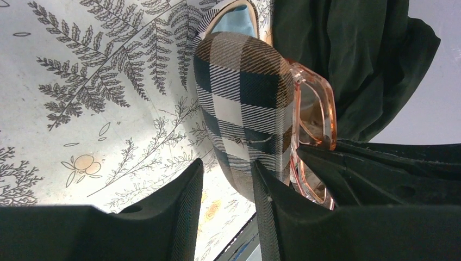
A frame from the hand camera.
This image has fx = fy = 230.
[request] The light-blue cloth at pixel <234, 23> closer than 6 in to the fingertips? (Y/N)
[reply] Y.
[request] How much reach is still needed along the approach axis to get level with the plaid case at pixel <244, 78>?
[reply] 0.3 in.
